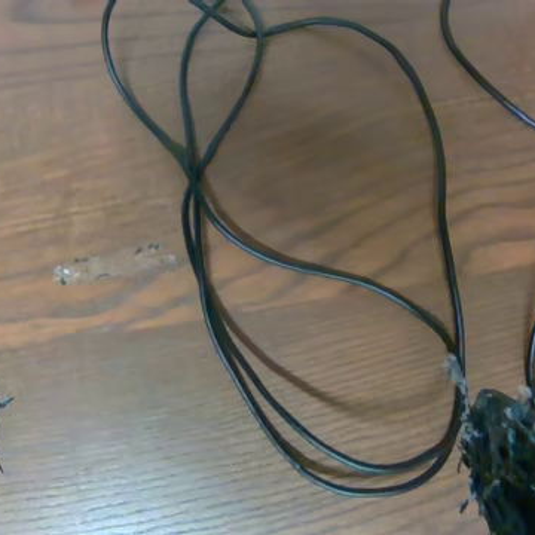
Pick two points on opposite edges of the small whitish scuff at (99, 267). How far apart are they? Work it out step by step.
Actual size ≈ 8.1 cm
Endpoints: (54, 277), (172, 252)
Size in pixels = √((172 − 54)² + (277 − 252)²) = 121 px
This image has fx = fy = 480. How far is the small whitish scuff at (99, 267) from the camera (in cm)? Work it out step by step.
Depth = focal length × actual size / size in pixels = 480 × 8.1 / 121 = 32.1 cm
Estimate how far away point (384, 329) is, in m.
0.30
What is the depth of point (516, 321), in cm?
30.2
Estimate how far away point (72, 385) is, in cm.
30.7
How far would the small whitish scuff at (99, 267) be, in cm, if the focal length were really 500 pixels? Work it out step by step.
Depth = focal length × actual size / size in pixels = 500 × 8.1 / 121 = 33.5 cm
